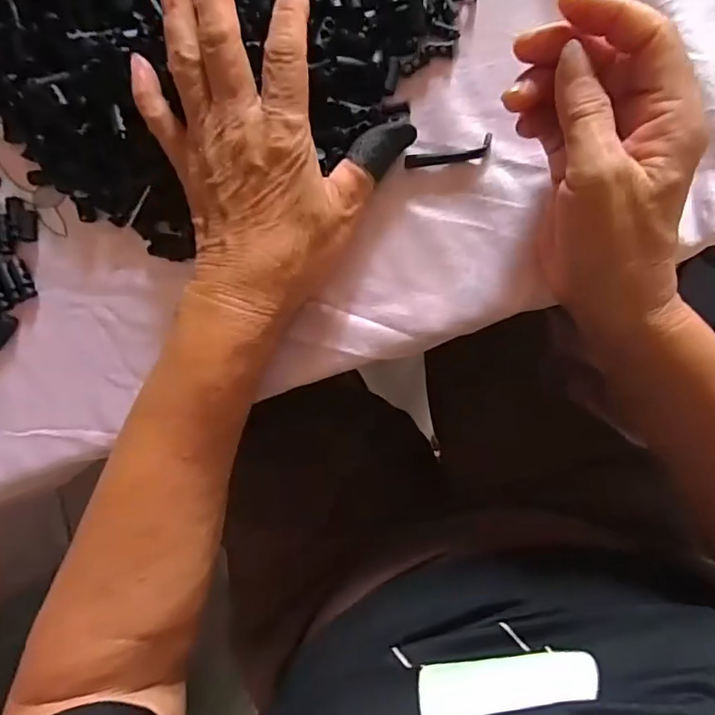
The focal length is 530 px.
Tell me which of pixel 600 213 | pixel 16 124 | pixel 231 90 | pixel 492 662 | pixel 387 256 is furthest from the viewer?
pixel 16 124

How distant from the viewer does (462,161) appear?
29.3cm

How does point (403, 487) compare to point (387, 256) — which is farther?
point (403, 487)

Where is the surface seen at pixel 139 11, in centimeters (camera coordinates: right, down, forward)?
(-11.7, -19.0, 31.1)

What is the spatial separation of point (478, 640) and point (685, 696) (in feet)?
0.309

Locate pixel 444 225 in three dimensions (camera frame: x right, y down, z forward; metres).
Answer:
(0.051, -0.074, 0.297)

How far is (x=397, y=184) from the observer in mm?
301

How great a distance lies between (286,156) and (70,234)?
170 millimetres

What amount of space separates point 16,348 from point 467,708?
338 mm

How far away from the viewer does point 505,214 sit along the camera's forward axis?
0.288 metres

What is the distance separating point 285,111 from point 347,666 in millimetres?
289

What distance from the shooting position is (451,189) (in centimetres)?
29.6

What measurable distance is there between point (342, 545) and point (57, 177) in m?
0.329

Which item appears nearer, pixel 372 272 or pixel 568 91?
pixel 568 91

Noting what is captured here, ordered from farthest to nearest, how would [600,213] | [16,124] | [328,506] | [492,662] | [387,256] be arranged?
[328,506]
[16,124]
[387,256]
[492,662]
[600,213]

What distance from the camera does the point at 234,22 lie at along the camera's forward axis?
0.885ft

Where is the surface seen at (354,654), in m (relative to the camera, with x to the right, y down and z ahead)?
(0.000, 0.164, 0.296)

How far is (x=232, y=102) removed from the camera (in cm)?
27.1

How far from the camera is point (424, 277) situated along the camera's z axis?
0.981ft

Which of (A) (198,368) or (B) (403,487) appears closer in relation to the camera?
(A) (198,368)

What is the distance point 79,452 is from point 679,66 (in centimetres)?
38.8

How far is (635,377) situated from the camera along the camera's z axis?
26.2cm

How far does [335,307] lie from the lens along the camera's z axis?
0.316 metres
